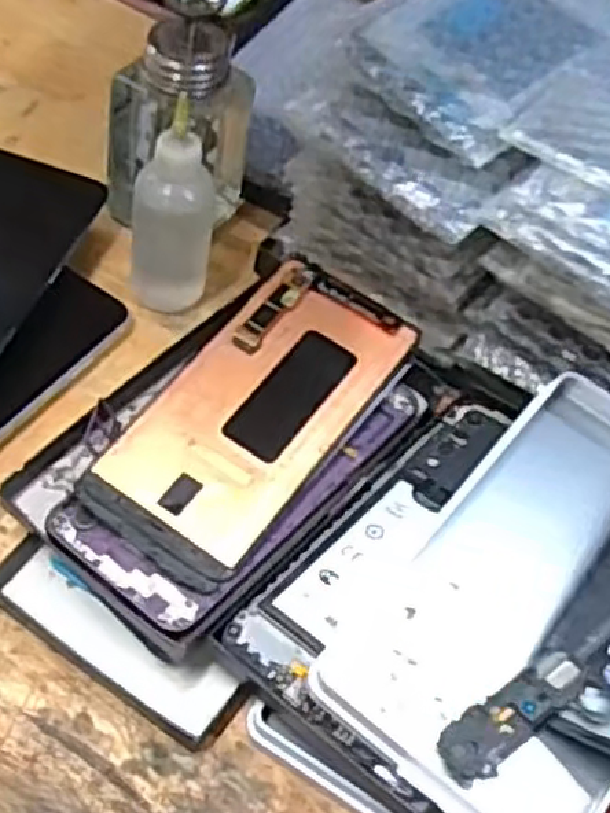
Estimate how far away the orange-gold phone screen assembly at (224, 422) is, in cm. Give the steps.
Endpoints: (347, 290), (144, 546)
True size ≈ 13.7 cm
Apparent size = √((347 - 144)² + (546 - 290)²) = 327 px
Focal length ≈ 980 px
Distance from the camera = focal length · true size / apparent size = 980 · 13.7 / 327 = 41.1 cm
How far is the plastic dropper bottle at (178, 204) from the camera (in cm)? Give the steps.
Endpoints: (182, 93), (165, 315)
True size ≈ 10.1 cm
Apparent size = √((182 - 165)² + (315 - 93)²) = 223 px
Distance from the camera = focal length · true size / apparent size = 980 · 10.1 / 223 = 44.4 cm
